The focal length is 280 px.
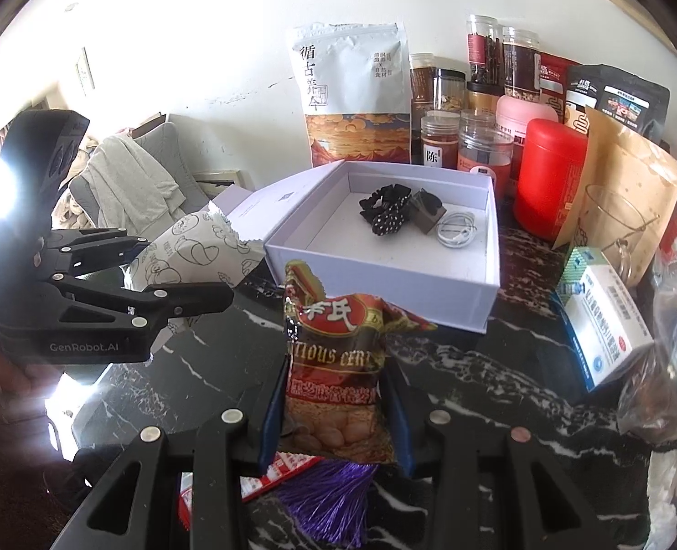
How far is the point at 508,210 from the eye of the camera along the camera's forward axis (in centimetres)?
37.3

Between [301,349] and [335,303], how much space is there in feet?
0.072

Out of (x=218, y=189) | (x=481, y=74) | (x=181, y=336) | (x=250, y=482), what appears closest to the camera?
(x=250, y=482)

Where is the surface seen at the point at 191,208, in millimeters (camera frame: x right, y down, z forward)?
(-525, -246, 887)

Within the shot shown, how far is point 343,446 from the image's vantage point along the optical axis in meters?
0.091

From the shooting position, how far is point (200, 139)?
89.1 cm

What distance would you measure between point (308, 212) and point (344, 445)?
295mm

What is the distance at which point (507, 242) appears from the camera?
32.1 cm

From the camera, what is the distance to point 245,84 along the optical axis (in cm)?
65.2

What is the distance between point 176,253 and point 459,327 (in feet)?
0.778

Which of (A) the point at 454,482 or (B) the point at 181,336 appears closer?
(A) the point at 454,482

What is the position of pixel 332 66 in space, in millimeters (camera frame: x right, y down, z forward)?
(-8, -315, 336)

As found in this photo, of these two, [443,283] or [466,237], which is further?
[466,237]

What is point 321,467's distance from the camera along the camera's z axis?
170mm

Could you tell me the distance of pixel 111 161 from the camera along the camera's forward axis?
63.6 cm

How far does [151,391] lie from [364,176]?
41.3 cm

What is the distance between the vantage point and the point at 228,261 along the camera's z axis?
14.9cm

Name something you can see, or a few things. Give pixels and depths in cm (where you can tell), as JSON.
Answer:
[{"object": "red sachet", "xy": [286, 475], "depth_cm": 16.2}, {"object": "glass mug", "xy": [619, 229]}, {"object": "blue-white medicine box", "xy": [605, 320]}, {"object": "white cable", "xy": [457, 231]}, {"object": "purple tassel", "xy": [332, 498], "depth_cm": 14.9}, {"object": "red canister", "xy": [550, 179], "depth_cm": 26.0}]
